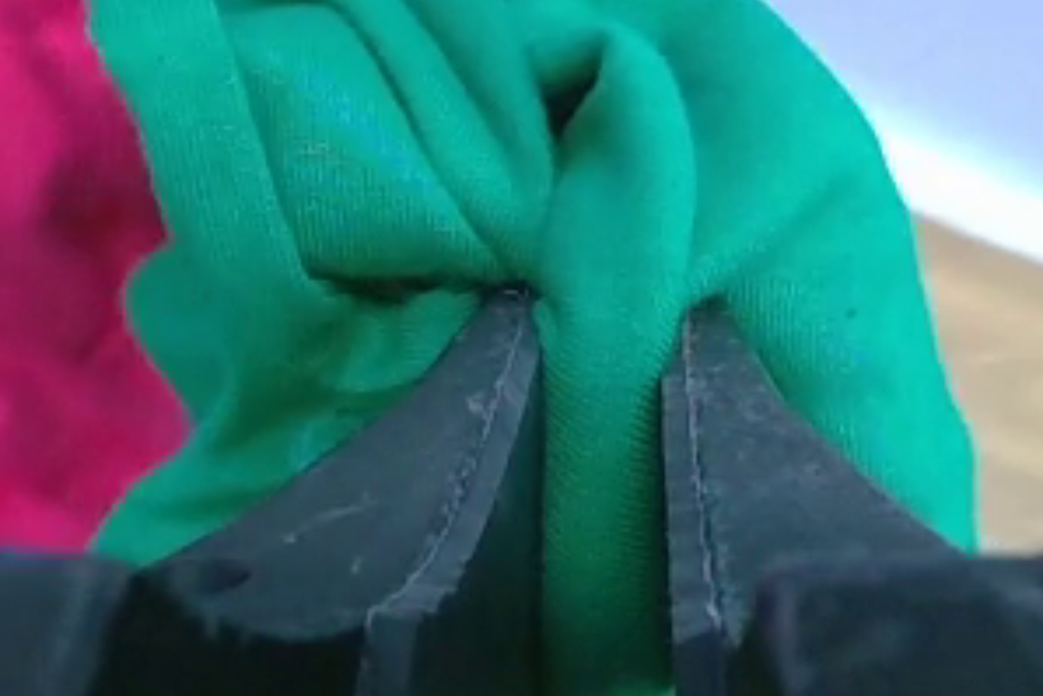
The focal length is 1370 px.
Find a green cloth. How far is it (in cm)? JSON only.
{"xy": [397, 106], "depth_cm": 12.8}
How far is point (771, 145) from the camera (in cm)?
13.7
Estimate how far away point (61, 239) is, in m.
0.354
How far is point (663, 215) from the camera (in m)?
0.127
